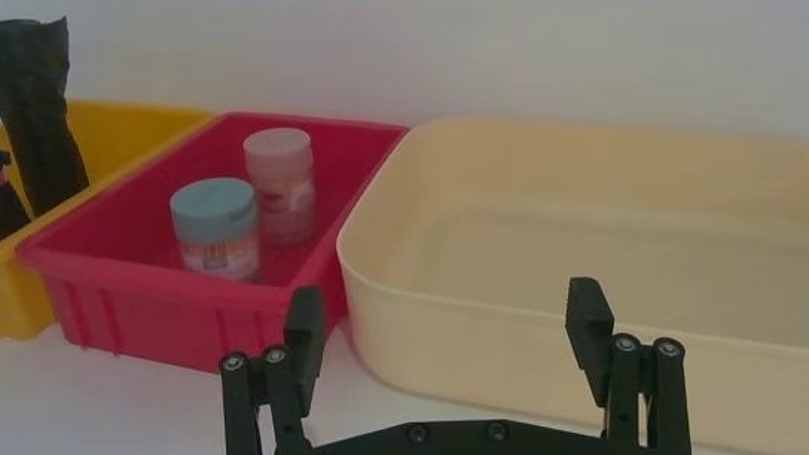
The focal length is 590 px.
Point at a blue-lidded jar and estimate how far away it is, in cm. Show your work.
Position in the image: (214, 208)
Opposite edges: (176, 233), (256, 228)
Apparent size = √((256 - 176)² + (233 - 228)²) = 80 px
Physical size ≈ 4.6 cm
Depth = focal length · physical size / apparent size = 590 · 4.6 / 80 = 33.9 cm
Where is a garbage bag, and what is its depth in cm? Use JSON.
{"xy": [23, 52], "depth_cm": 42.1}
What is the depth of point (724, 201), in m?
0.476
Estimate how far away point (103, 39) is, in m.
0.580
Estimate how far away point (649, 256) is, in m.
0.447
